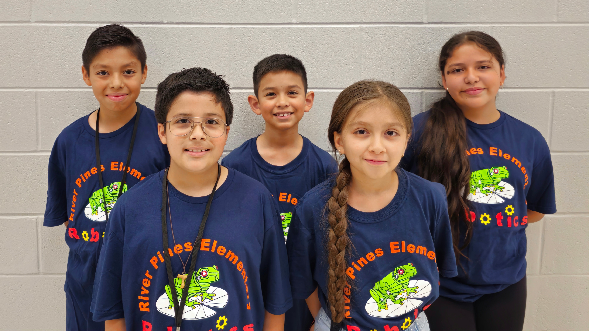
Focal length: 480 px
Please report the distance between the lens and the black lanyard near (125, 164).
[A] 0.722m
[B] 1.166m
B
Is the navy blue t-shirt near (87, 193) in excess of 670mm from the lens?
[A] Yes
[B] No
A
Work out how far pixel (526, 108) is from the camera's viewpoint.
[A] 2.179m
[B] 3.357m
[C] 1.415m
C
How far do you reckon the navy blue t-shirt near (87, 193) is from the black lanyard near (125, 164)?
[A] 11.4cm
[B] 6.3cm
A
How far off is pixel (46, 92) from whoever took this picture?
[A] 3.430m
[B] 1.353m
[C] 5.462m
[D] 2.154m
B
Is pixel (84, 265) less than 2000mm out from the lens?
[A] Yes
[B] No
A
